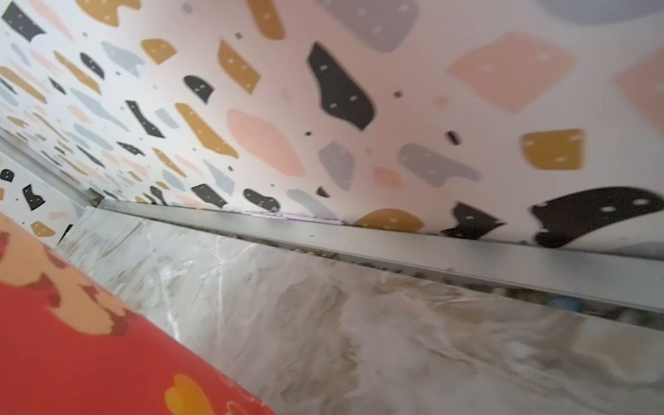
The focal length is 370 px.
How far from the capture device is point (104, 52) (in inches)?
10.69

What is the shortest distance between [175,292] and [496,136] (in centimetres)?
28.7

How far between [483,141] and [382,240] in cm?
9.7

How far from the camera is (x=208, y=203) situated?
426 mm

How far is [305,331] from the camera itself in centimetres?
20.6

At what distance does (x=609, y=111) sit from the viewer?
12.0cm

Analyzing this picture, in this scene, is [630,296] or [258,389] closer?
[630,296]

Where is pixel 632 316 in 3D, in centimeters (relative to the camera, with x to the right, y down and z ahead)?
(10.9, 3.7, 12.9)

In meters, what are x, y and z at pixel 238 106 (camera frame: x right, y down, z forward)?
(-0.058, -0.057, 0.235)

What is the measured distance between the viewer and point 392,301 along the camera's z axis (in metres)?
0.185

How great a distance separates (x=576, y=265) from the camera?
0.160 meters

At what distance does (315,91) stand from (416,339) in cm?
12.2

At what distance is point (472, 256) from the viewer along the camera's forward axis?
0.193 metres

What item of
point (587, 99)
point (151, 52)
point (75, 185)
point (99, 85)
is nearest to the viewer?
point (587, 99)

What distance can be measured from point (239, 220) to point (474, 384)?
0.891ft

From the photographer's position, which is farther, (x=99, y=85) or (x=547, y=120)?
(x=99, y=85)

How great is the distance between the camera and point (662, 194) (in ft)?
0.427

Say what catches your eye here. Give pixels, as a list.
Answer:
- metal rail [551,270]
